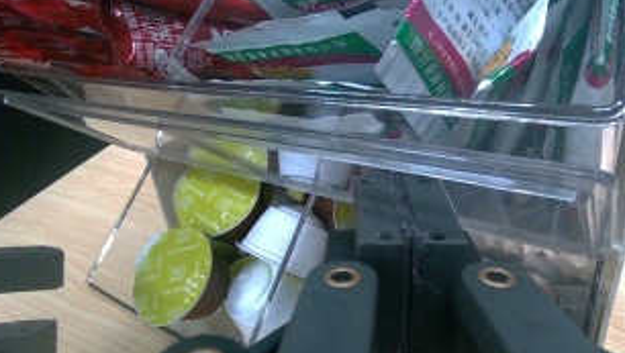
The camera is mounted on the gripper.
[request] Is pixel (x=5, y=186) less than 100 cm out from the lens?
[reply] Yes.
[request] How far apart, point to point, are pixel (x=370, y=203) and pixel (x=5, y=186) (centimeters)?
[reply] 64.4 cm.
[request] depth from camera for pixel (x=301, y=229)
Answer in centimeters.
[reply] 23.2 cm.
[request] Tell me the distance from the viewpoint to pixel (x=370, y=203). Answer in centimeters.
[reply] 9.7 cm.
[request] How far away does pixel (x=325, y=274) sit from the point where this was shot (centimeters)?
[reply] 7.3 cm.
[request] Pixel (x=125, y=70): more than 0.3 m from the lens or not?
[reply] No.
